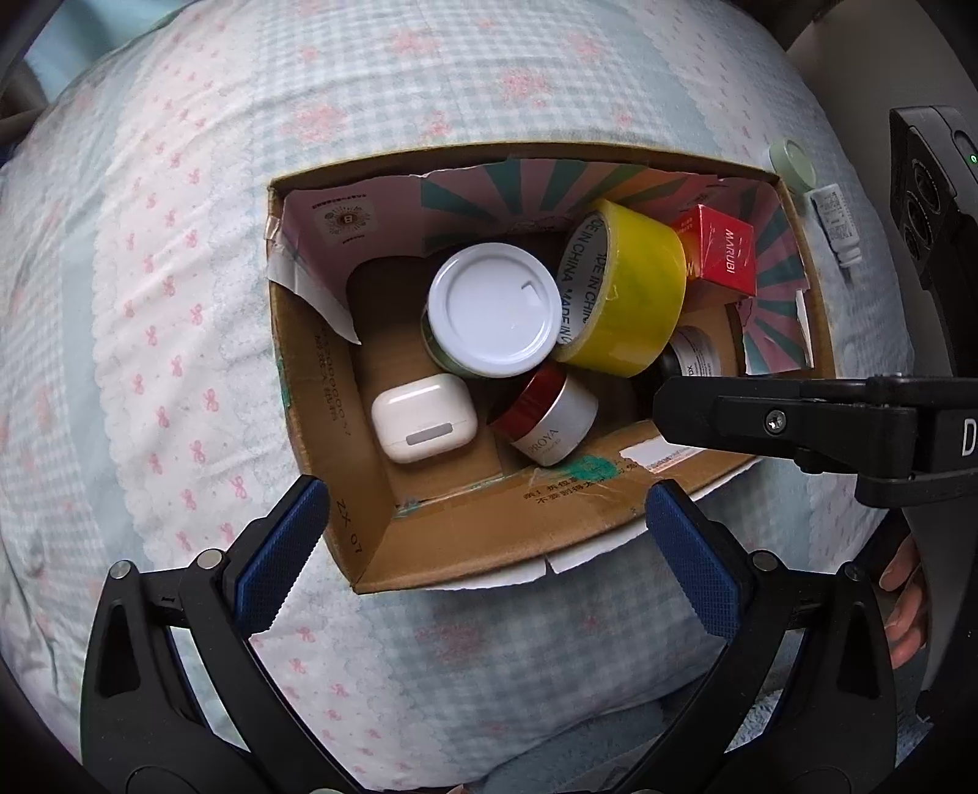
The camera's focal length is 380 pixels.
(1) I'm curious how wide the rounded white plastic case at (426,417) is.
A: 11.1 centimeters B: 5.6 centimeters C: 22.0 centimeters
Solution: B
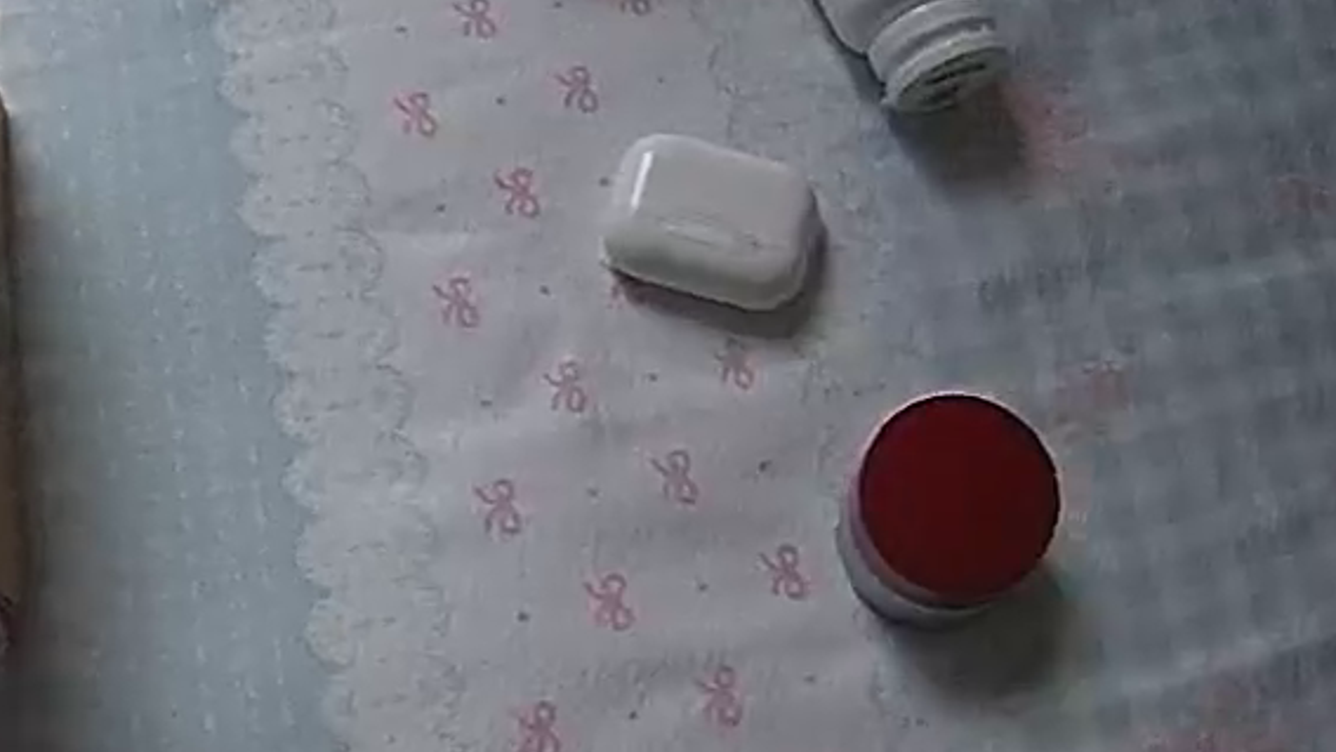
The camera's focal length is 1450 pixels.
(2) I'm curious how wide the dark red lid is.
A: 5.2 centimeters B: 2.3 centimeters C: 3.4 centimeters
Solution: A
